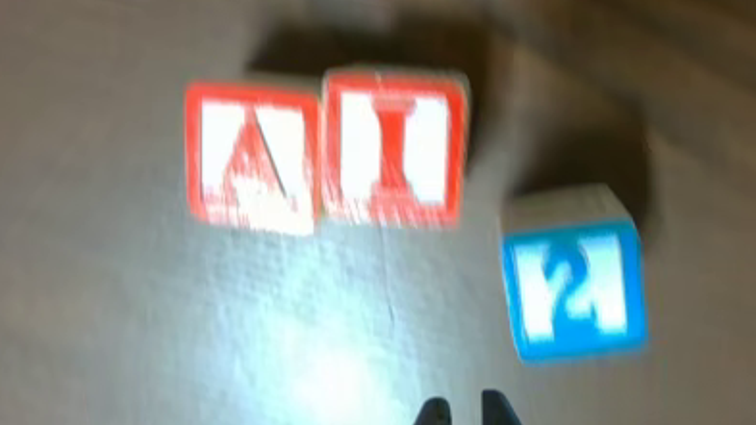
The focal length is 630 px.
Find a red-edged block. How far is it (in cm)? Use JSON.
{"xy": [395, 112], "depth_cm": 12.9}
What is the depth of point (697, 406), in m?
0.179
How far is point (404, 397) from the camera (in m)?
0.184
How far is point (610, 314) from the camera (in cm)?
14.0
